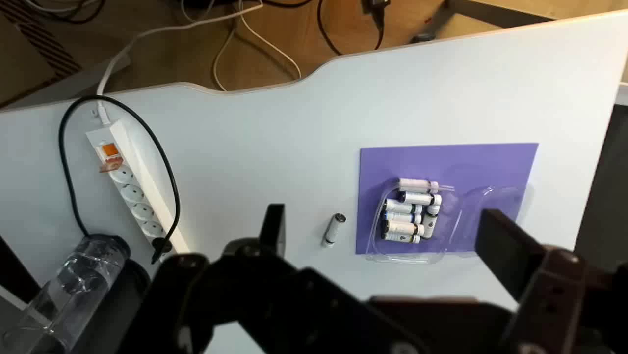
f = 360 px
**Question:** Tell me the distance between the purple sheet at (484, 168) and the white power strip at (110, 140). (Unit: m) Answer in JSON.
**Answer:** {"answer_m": 0.671}

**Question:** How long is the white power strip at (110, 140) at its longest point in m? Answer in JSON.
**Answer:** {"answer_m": 0.239}

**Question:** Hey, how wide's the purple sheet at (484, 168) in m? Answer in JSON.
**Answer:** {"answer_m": 0.326}

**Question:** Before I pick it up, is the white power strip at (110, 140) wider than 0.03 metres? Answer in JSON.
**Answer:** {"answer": true}

